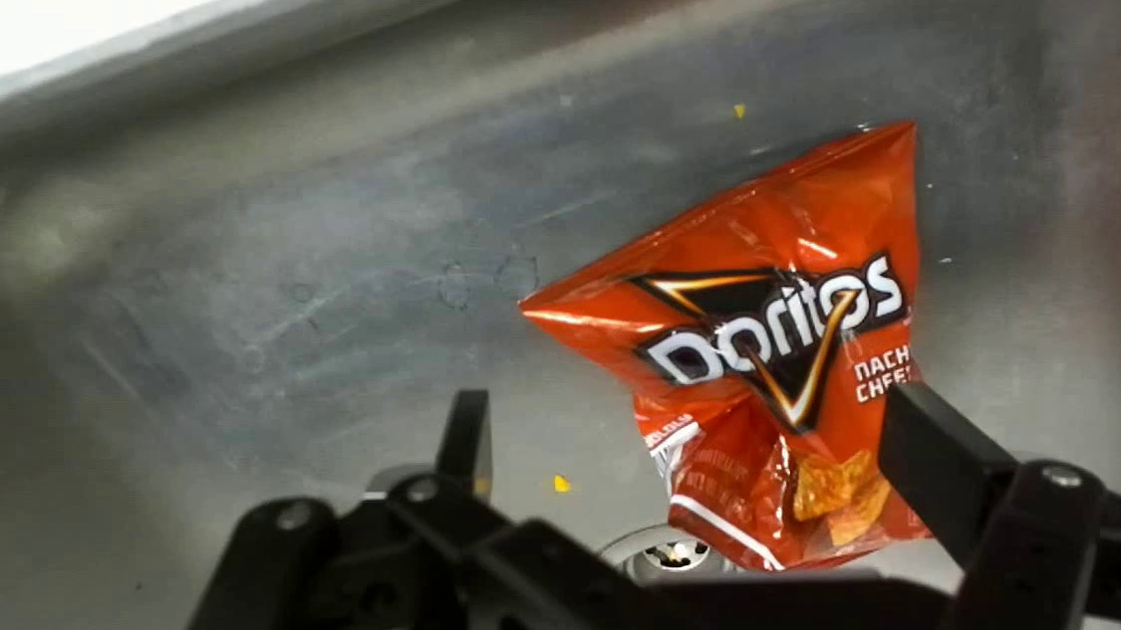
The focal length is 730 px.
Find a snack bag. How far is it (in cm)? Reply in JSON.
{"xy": [743, 313], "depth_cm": 20.7}
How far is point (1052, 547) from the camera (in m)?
0.089
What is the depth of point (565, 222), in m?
0.249
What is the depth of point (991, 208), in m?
0.244
